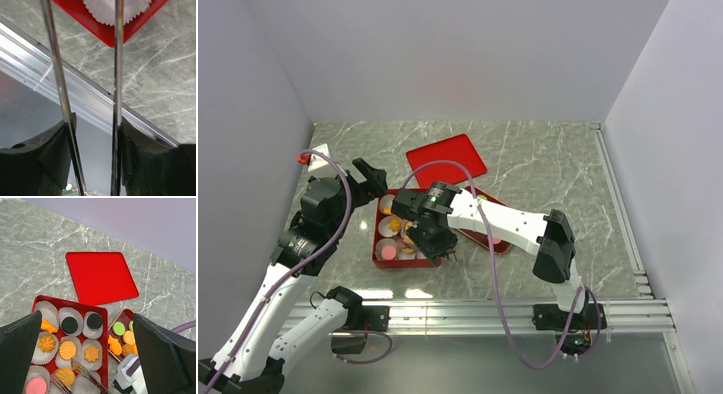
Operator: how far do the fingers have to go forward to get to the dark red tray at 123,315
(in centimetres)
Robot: 21.6 cm
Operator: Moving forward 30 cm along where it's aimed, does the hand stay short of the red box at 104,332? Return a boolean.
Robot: False
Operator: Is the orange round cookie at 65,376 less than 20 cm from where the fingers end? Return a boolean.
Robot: False
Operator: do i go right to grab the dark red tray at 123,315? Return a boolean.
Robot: True
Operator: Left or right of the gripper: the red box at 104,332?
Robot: Right
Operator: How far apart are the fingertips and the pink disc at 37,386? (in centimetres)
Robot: 28.8 cm
